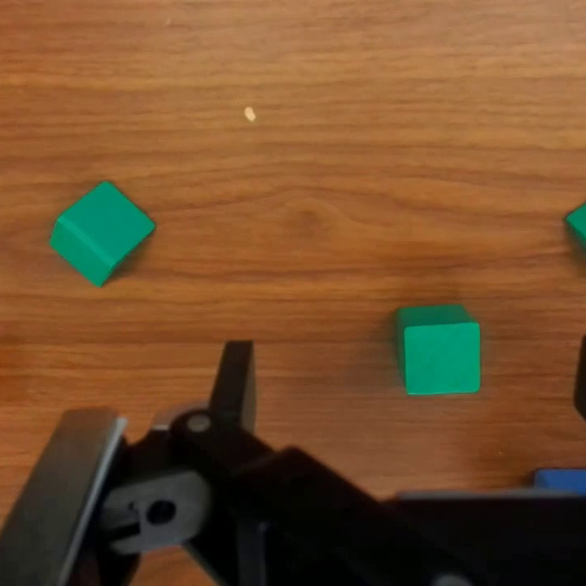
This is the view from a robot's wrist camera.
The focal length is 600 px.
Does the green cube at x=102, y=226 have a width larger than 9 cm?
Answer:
No.
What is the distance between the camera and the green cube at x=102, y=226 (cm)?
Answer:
Approximately 25.0 cm.
